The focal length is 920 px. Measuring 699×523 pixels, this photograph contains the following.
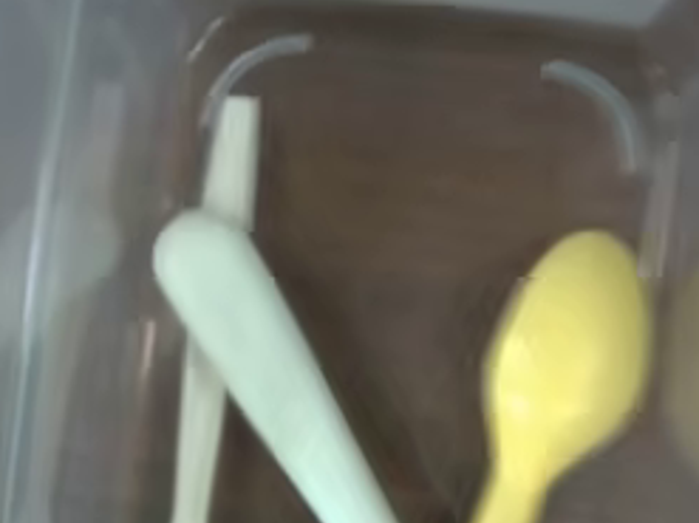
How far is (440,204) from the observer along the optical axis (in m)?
0.216

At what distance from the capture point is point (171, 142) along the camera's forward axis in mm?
219

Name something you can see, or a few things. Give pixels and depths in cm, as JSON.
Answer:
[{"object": "yellow spoon", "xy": [573, 377], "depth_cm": 19.7}]

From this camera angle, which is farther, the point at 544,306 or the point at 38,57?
the point at 38,57

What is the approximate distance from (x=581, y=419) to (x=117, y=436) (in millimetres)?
107

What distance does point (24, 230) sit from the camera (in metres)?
0.219

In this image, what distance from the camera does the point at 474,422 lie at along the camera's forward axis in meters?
0.213

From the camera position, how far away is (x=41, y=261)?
21.8 cm

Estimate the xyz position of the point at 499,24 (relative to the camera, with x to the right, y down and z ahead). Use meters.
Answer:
(0.034, -0.054, 0.219)

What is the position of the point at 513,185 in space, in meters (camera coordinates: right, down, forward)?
(0.037, -0.017, 0.216)

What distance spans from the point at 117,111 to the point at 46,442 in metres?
0.082

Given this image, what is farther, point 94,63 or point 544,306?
point 94,63

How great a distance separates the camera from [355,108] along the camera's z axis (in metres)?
0.218

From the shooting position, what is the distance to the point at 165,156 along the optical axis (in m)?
0.219

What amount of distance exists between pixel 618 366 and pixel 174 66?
0.122 metres

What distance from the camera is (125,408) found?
21.6 centimetres

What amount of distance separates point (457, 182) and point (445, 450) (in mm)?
62
